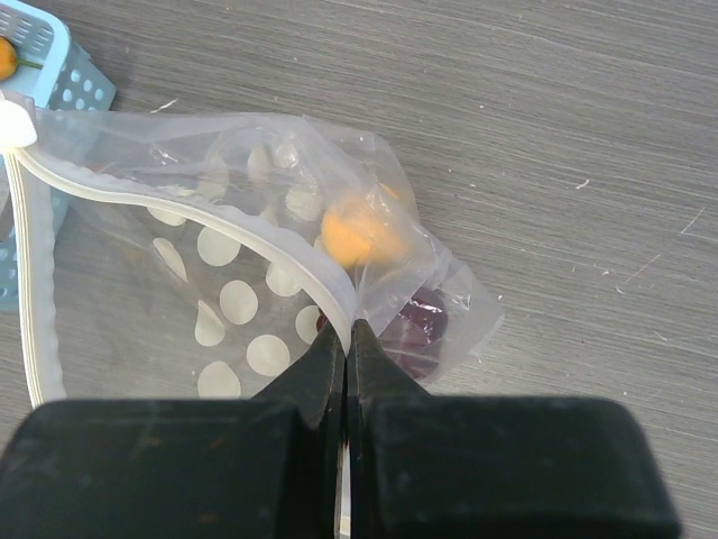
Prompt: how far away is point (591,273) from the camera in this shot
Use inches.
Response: Point (591,273) sits about 13.8 in away.

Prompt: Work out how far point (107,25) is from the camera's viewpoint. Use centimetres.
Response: Somewhere near 35.7 cm.

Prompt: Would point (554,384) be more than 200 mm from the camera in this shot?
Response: Yes.

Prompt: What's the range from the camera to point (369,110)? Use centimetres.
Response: Depth: 35.4 cm.

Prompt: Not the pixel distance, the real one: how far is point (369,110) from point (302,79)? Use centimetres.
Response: I'd say 6.0 cm.

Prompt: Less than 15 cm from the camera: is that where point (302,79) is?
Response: No.

